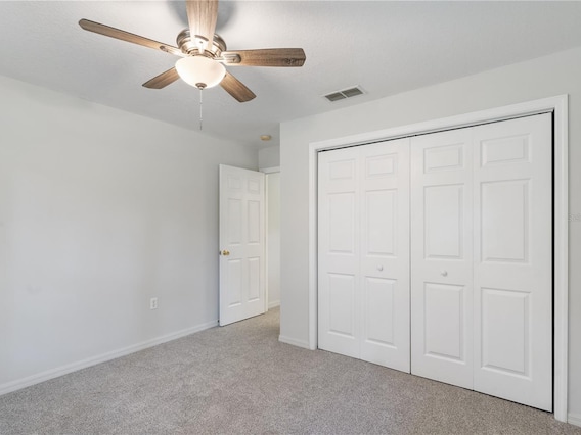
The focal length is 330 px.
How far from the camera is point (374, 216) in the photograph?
308cm

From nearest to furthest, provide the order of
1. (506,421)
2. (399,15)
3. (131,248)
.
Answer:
(399,15) < (506,421) < (131,248)

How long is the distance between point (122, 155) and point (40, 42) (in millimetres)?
1306

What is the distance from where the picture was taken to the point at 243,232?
4394 mm

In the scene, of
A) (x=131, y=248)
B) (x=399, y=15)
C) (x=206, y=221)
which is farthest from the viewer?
(x=206, y=221)

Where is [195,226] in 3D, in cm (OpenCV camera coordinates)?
(-114, 11, 393)

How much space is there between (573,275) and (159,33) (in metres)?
3.00

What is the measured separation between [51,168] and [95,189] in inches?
15.2

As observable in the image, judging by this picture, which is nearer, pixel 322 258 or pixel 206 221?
pixel 322 258

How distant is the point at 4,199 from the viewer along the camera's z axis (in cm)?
245

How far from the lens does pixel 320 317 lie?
339cm

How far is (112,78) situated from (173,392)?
246 cm

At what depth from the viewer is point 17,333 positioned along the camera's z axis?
2.50 m

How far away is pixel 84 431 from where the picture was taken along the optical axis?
2.00m

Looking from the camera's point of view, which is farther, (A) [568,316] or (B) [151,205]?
(B) [151,205]

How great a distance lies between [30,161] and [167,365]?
2075 mm

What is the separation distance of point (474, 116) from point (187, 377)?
3.07m

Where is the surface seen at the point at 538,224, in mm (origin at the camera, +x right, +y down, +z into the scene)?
(1708, 47, 2367)

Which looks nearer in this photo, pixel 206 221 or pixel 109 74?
pixel 109 74

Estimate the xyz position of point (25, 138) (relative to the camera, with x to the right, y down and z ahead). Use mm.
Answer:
(-2130, -635, 2568)

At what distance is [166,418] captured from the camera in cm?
215

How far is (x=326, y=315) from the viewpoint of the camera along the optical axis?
3.35m

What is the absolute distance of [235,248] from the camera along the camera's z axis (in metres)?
4.28
